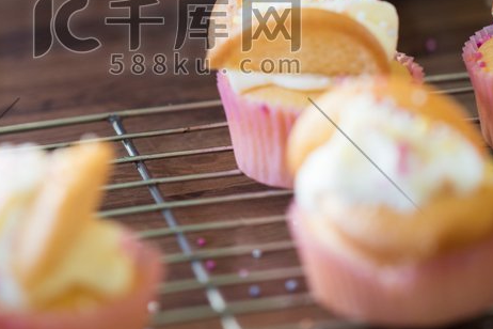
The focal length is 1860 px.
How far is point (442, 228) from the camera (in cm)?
47.6
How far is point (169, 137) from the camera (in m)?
0.60
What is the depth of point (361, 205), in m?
0.48
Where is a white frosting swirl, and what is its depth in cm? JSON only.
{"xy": [388, 160], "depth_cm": 48.1}
